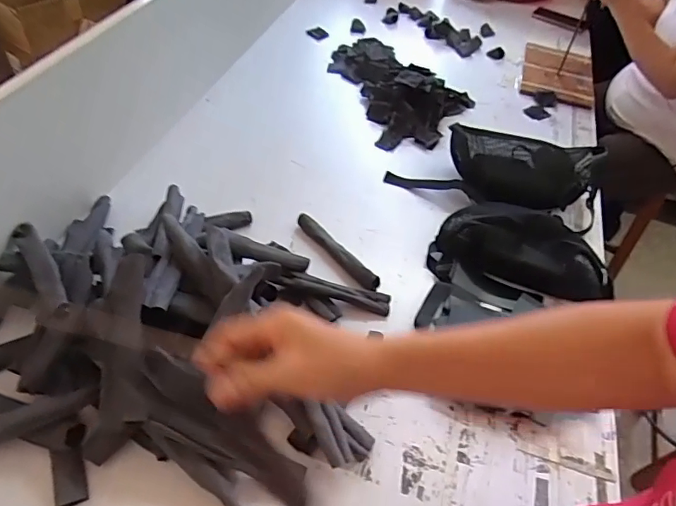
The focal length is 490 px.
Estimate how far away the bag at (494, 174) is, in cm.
94.3
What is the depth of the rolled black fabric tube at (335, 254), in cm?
81.4
